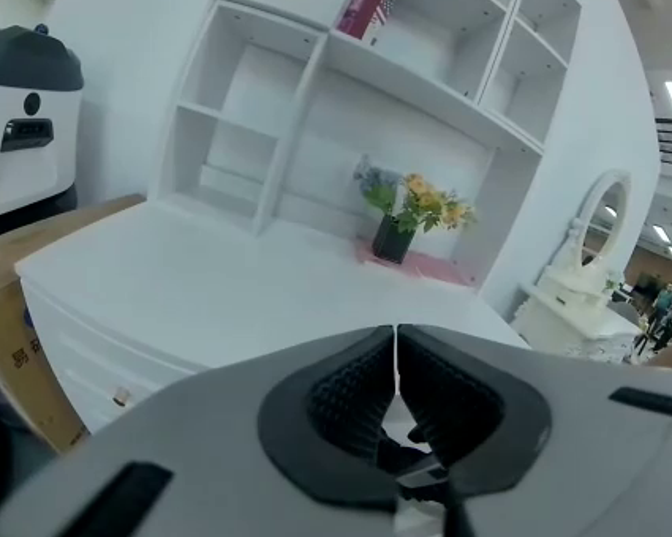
how far past the point at (351,11) is the point at (356,188), depth-wise
(Unit: centimeters)
about 37.1 cm
How far is the point at (385,158) from me, looking through this camera (centimeters)?
about 70.6 cm
Can you tell if the point at (407,111) is more than 100 cm away from the camera? Answer yes or no.
no
How far does the point at (500,147) lie from the point of view of this shot (centimeters)?
about 62.6 cm
Report the depth value at the point at (233,337). (Unit: centimeters)
about 32.2 cm
From this vantage point, how far off is the point at (237,291) (centimeters)?
about 40.3 cm
